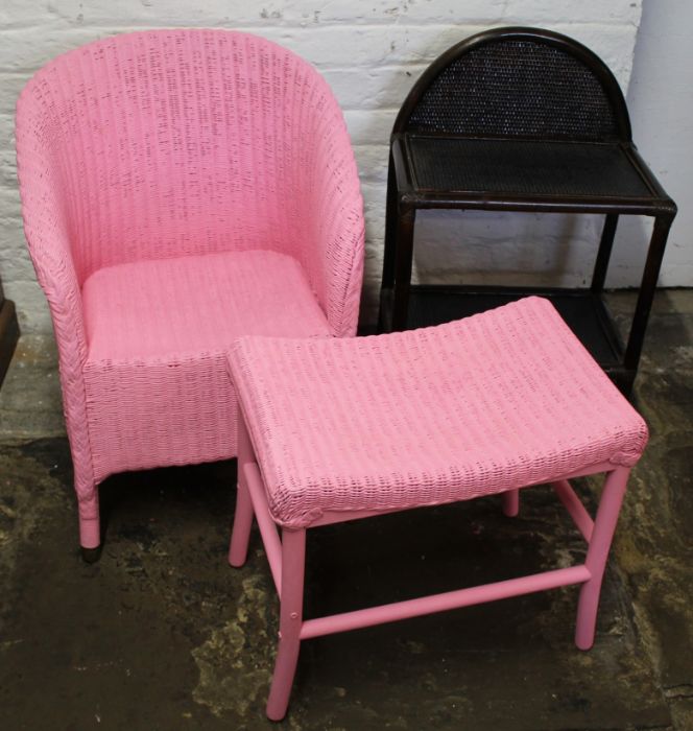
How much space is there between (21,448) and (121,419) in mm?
486

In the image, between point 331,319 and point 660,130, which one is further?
point 660,130

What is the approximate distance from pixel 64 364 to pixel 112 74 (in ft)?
1.79

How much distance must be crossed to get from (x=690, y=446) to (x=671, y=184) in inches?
26.2

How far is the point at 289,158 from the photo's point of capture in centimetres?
192

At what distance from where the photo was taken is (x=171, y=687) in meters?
1.65

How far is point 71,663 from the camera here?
66.0 inches

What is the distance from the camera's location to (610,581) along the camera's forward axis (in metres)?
1.85

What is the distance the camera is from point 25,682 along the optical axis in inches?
64.8

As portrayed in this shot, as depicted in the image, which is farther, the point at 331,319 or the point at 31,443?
the point at 31,443

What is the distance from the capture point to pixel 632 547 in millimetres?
1925

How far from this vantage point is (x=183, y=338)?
174 cm

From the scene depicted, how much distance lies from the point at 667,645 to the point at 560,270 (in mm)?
990

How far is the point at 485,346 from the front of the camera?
162cm

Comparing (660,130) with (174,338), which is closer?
(174,338)

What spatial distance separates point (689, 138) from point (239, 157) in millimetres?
1076

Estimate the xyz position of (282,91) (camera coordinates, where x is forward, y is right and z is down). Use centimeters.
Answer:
(188, -12, -49)

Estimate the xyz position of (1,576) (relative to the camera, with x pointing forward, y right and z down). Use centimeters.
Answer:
(182, -60, 37)

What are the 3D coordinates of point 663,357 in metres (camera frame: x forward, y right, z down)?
(2.40, 0.73, -0.02)

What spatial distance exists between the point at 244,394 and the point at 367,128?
0.86 metres

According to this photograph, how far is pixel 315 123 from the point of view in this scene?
1817 millimetres
